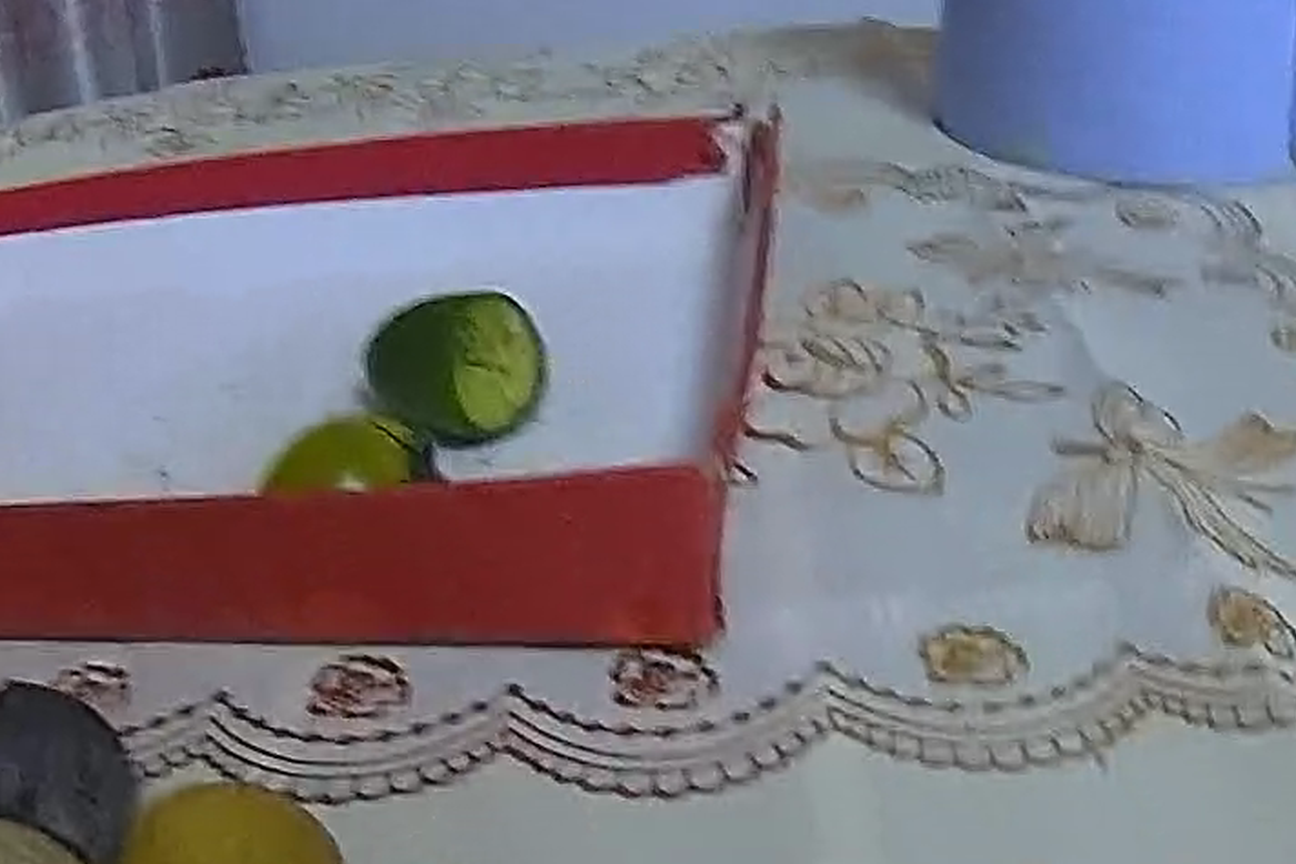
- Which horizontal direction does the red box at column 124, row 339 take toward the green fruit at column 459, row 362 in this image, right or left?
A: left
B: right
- B
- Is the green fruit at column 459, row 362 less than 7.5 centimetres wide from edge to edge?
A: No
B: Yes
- B
